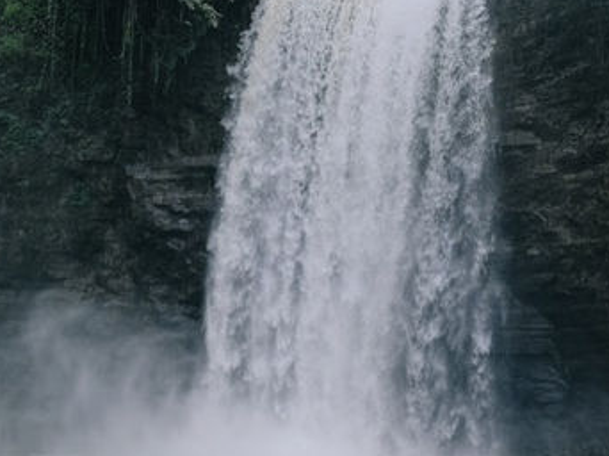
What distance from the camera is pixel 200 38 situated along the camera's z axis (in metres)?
21.3

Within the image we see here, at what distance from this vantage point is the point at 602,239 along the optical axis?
1632 centimetres

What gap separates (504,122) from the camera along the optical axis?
17571 mm

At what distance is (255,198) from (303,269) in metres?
2.25

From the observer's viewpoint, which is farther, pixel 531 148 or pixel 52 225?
pixel 52 225

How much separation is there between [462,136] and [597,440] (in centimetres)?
692

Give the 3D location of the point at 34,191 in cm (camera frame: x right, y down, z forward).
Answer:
(-700, -95, 2101)

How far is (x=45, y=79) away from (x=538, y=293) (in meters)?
13.3

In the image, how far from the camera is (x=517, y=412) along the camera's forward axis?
57.1 ft

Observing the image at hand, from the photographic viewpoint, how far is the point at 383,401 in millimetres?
17908

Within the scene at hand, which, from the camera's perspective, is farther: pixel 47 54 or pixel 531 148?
pixel 47 54

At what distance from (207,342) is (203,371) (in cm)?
82

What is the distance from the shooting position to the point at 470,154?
18.0m

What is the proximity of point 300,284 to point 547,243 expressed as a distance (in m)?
5.63

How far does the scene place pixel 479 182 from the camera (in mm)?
17738

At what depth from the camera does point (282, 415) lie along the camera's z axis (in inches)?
725

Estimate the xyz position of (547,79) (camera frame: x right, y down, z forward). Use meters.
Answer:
(4.84, -2.94, 17.16)

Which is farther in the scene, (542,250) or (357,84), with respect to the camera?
(357,84)

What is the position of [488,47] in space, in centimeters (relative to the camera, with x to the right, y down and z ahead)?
(389, -380, 1820)

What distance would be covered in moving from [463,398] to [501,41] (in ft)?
24.7

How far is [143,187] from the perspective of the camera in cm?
2066
